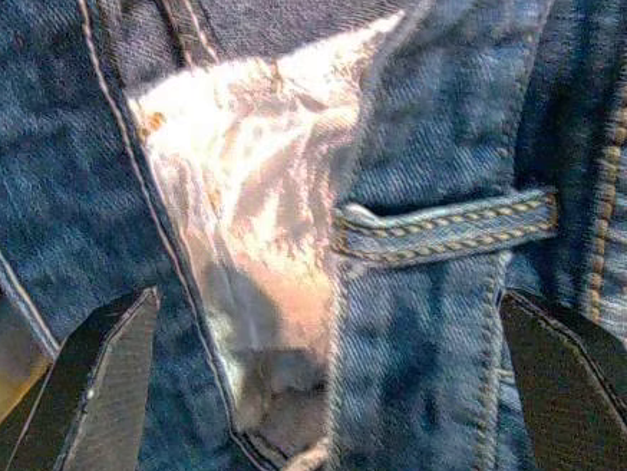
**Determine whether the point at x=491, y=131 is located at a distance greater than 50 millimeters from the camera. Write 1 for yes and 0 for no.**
1

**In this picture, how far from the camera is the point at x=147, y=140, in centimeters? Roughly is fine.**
14 centimeters

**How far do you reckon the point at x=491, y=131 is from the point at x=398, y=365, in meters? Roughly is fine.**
0.05 meters

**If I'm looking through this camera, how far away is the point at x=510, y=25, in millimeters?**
104 millimeters

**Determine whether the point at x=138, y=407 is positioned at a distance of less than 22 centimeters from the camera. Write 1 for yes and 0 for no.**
1

